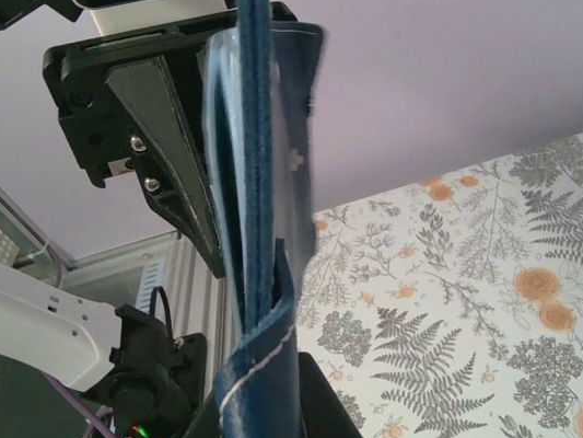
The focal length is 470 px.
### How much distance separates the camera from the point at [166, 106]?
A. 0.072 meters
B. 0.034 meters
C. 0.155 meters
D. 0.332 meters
C

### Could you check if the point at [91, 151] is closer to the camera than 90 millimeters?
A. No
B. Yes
A

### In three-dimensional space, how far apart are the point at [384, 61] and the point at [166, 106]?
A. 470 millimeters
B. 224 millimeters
A

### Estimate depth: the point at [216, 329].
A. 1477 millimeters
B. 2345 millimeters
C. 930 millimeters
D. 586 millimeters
D

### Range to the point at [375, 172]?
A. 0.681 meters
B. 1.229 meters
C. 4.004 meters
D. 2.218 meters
A

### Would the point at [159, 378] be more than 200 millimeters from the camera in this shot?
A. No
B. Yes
B

